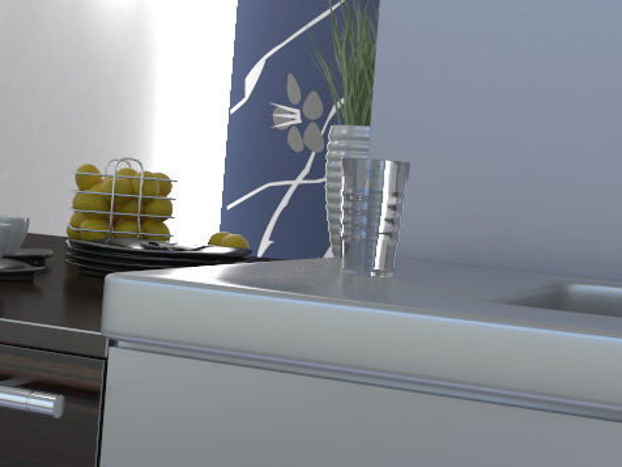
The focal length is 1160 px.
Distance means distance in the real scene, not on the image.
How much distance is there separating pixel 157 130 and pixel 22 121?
1.70 metres

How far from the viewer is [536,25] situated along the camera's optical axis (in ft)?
5.17

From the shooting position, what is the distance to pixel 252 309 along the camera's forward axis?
0.93 metres

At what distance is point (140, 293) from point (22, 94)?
5.98 metres

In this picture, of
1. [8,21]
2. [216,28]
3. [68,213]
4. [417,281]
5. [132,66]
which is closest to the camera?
[417,281]

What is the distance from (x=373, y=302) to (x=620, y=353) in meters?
0.18

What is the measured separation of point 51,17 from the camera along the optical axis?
689cm

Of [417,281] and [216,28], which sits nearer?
[417,281]

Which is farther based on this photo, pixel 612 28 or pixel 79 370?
pixel 612 28

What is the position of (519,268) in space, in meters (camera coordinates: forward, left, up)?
(1.59, -0.28, -0.05)

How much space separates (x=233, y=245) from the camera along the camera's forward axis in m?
2.07

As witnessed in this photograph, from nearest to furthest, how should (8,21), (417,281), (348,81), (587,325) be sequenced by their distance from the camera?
(587,325) → (417,281) → (348,81) → (8,21)

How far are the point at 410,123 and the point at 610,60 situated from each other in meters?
0.28

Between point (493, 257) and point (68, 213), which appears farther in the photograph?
point (68, 213)

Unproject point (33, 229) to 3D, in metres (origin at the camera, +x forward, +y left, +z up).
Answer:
(6.92, 1.68, 0.02)

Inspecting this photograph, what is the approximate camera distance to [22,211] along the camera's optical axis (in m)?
6.79

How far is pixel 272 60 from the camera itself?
858 centimetres

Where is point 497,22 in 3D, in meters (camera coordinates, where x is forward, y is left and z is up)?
(1.59, -0.25, 0.29)

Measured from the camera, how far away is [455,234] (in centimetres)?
162

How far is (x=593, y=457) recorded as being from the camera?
34.1 inches

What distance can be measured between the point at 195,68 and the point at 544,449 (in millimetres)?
8106

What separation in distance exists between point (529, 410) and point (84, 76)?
264 inches

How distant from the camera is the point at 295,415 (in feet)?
3.10
